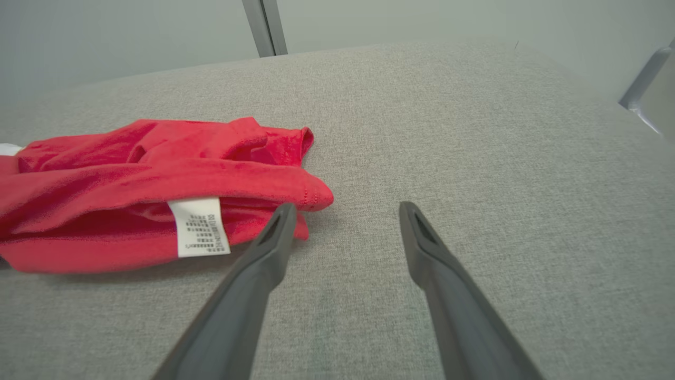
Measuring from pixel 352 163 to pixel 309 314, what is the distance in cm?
11.3

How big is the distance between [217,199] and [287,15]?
2.010 ft

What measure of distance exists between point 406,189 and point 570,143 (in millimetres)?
146

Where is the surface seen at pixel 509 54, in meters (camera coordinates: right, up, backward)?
(0.218, 0.172, -0.325)

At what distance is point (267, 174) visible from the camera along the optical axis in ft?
0.47

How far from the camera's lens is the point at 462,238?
0.16 meters

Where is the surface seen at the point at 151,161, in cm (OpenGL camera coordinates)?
(-11.6, 1.7, -15.9)

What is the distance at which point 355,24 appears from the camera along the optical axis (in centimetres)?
60.6

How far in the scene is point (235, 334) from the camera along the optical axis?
0.198 feet

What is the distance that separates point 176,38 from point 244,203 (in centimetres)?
68.7

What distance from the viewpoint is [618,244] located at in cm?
15.0

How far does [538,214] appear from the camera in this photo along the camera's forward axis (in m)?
0.17

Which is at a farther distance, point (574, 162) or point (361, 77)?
point (361, 77)

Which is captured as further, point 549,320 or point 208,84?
point 208,84

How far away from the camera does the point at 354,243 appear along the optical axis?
0.17 metres

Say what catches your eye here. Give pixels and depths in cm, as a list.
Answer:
- metal post (263, 26): 60.8 cm

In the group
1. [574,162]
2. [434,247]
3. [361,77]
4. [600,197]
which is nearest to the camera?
[434,247]

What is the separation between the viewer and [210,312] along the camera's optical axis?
6.2 centimetres
